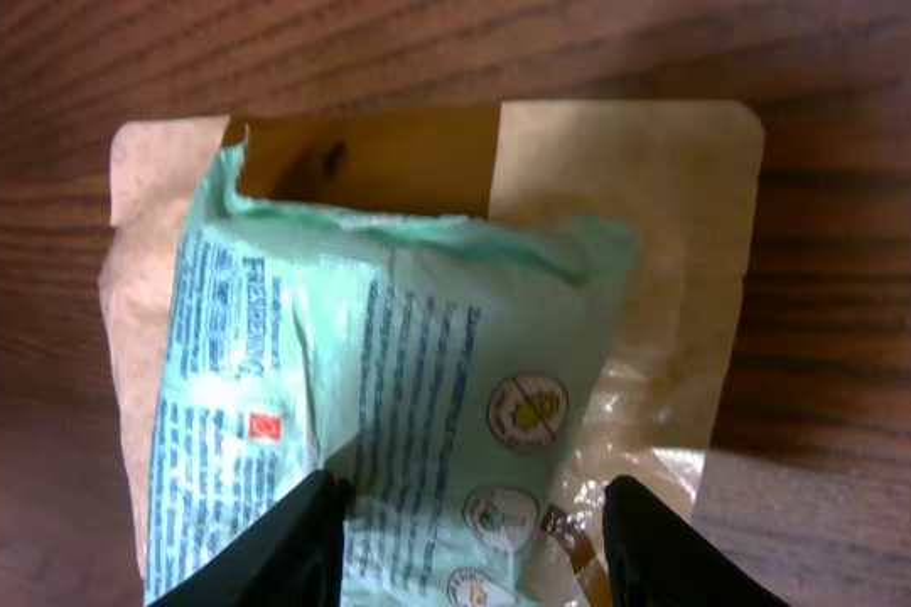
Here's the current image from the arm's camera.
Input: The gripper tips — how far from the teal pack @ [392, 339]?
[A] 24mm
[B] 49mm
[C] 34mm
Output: C
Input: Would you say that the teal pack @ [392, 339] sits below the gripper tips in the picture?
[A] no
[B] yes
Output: A
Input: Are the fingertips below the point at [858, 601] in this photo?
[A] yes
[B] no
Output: B
